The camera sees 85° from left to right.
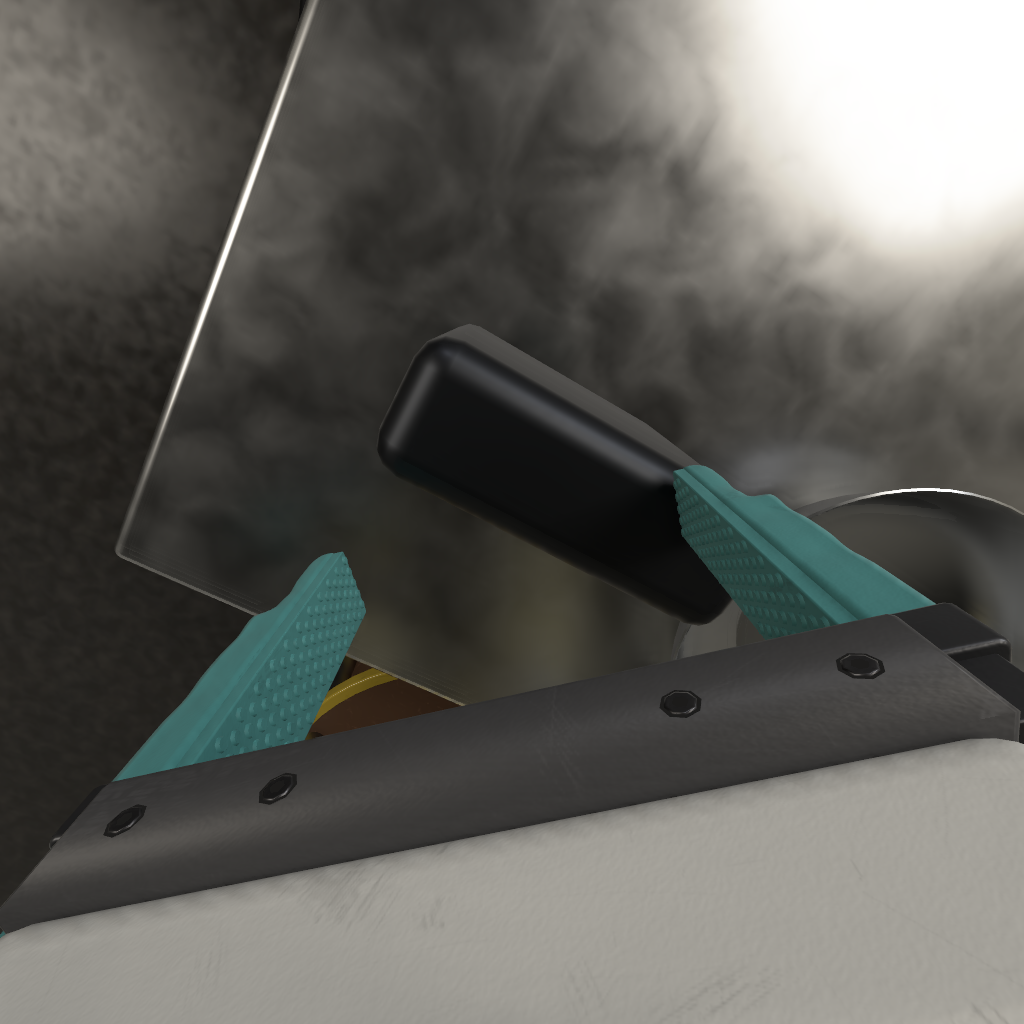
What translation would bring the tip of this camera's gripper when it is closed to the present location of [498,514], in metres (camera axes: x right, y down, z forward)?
(-0.005, -0.010, -0.003)

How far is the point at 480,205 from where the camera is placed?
1.277ft

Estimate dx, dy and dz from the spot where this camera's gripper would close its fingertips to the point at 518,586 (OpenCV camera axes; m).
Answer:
(0.005, 0.055, 0.307)

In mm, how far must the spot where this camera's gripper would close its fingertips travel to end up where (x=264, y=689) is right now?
88

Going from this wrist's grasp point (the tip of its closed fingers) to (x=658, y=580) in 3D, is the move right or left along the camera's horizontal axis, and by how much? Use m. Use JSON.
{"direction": "right", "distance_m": 0.050}

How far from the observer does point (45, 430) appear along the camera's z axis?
130.5 cm

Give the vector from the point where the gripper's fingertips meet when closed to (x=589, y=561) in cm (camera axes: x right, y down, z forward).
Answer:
(2.6, 0.6, 0.3)

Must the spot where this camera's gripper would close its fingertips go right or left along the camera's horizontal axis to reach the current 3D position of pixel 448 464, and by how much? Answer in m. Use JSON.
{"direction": "left", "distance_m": 0.020}

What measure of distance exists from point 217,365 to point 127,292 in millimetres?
1063

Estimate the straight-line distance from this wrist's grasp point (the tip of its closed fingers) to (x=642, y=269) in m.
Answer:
0.305

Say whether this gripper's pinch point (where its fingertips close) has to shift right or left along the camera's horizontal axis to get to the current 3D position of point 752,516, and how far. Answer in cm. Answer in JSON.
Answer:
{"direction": "right", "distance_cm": 5.6}

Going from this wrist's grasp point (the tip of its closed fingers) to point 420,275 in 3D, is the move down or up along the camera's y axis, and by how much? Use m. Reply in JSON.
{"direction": "up", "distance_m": 0.183}

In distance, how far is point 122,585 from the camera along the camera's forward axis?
4.747ft

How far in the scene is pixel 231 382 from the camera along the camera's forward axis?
42.6 cm

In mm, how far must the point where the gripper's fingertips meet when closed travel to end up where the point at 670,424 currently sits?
301

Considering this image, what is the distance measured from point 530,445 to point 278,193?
0.335m

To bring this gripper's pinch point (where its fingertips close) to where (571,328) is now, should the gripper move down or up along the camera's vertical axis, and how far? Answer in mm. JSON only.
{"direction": "up", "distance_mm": 149}

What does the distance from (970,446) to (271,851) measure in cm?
57.6

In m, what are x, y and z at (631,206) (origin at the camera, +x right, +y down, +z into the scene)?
(0.084, -0.216, 0.392)

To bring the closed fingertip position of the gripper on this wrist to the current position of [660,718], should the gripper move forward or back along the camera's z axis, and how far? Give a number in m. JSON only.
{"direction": "back", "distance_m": 0.122}
